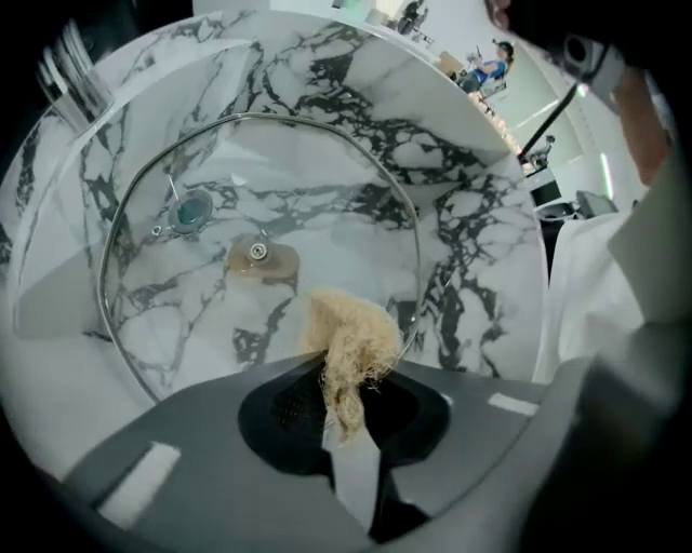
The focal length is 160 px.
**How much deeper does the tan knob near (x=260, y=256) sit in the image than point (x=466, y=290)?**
Roughly 23 mm.

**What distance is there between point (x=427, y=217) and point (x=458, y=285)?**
approx 140 mm

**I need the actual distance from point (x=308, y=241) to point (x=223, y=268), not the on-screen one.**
Straight line: 101 mm.

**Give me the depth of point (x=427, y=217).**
Maybe 221 mm.

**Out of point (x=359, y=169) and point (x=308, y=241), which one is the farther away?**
Point (x=359, y=169) is farther.

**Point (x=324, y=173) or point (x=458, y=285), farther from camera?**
Point (x=324, y=173).

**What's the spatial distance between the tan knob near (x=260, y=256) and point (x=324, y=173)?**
approx 155 mm

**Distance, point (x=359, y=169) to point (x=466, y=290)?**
It comes to 222 mm.

